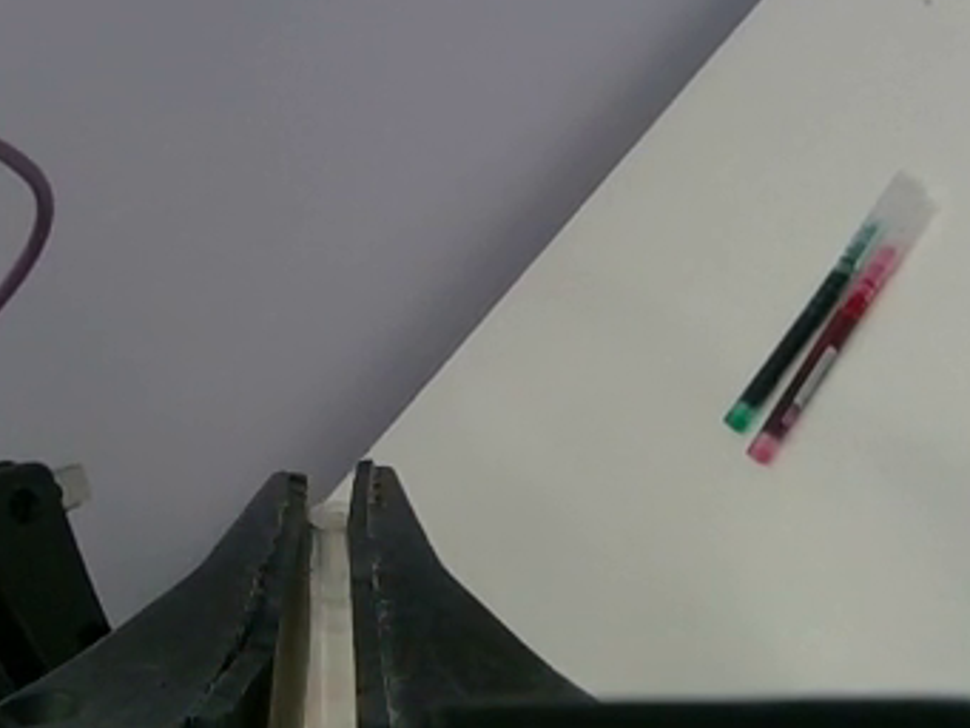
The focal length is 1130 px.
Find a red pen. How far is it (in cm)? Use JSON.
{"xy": [903, 228], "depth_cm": 49.3}
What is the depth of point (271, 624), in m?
0.091
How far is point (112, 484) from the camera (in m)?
0.713
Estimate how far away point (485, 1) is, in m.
0.671
